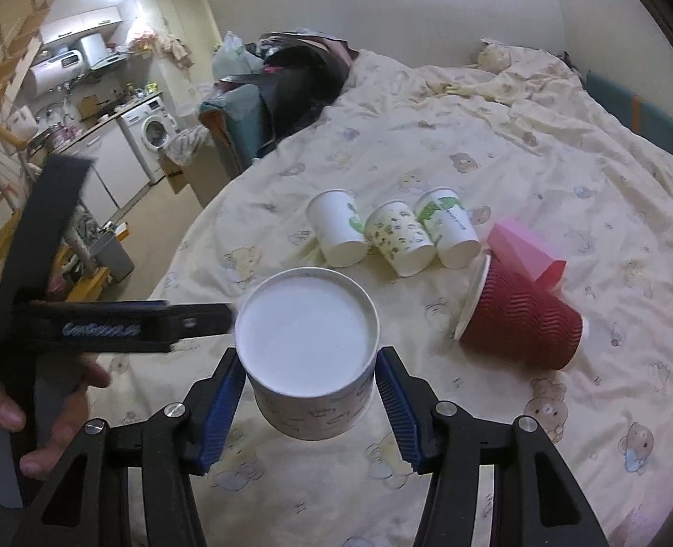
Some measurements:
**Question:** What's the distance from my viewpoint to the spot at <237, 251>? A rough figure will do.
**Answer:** 0.40 meters

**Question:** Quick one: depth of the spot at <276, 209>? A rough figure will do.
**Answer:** 0.46 meters

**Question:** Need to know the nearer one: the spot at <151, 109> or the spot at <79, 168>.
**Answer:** the spot at <79, 168>

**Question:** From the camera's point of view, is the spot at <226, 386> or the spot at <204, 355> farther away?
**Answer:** the spot at <204, 355>

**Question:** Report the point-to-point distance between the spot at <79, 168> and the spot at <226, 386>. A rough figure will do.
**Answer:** 0.13 meters

